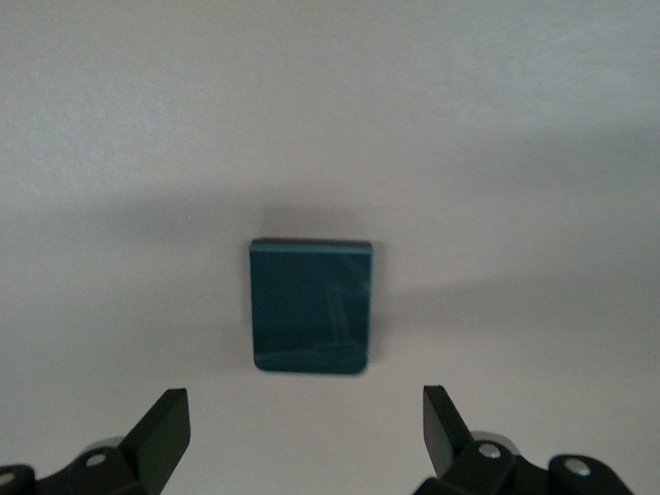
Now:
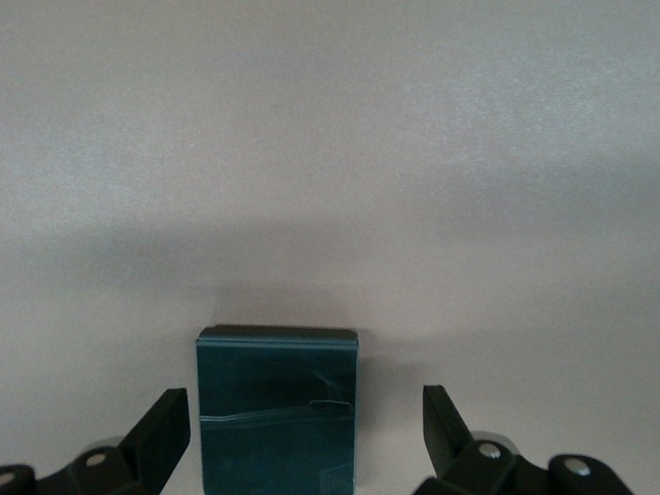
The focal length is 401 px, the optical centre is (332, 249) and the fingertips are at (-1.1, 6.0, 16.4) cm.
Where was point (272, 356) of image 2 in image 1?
[307, 258]
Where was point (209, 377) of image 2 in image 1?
[259, 275]
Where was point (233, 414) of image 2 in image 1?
[277, 302]
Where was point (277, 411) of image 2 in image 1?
[310, 300]
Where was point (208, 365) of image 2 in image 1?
[258, 265]
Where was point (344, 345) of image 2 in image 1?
[361, 250]
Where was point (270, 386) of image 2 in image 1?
[305, 280]
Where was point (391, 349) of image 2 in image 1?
[398, 256]
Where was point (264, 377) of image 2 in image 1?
[300, 274]
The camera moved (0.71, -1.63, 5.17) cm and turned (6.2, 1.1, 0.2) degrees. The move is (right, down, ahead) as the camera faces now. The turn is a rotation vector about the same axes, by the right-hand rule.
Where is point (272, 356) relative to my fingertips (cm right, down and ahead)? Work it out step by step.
Same point in image 1: (307, 258)
Lens distortion: small
Corrected for the turn = (307, 258) rotated by (-6.2, -1.1, -0.2) degrees = (299, 302)
Disparity in y = 302 - 356 = -54 px
Pixels from centre = 302 - 249 = 53 px
Depth = (focal length × move down - pixels from centre × move ahead) / disparity = (401 × (-1.63) - 53 × 5.17) / (-54) = (-653.63 - 274.01) / (-54) = -927.64 / (-54) = 17.2 cm
Right of the camera = (x - centre x) × depth / focal length = (272 - 332) × 17.2 / 401 = -2.6 cm
Down from the camera = (y - centre y) × depth / focal length = (356 - 249) × 17.2 / 401 = 4.6 cm
From the fingertips = (right, down, depth) - fingertips = (-2.6, 4.6, 17.2) - (-1.1, 6.0, 16.4) = (-1.5, -1.4, 0.8) cm
Between the fingers? maybe
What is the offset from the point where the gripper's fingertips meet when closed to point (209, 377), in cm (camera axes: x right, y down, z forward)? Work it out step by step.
Same point in image 1: (259, 275)
Lens distortion: small
Corrected for the turn = (259, 275) rotated by (-6.2, -1.1, -0.2) degrees = (250, 320)
Disparity in y = 320 - 377 = -57 px
Pixels from centre = 320 - 249 = 71 px
Depth = (focal length × move down - pixels from centre × move ahead) / disparity = (401 × (-1.63) - 71 × 5.17) / (-57) = (-653.63 - 367.07) / (-57) = -1020.7 / (-57) = 17.9 cm
Right of the camera = (x - centre x) × depth / focal length = (209 - 332) × 17.9 / 401 = -5.5 cm
Down from the camera = (y - centre y) × depth / focal length = (377 - 249) × 17.9 / 401 = 5.7 cm
From the fingertips = (right, down, depth) - fingertips = (-5.5, 5.7, 17.9) - (-1.1, 6.0, 16.4) = (-4.4, -0.3, 1.5) cm
Between the fingers? no
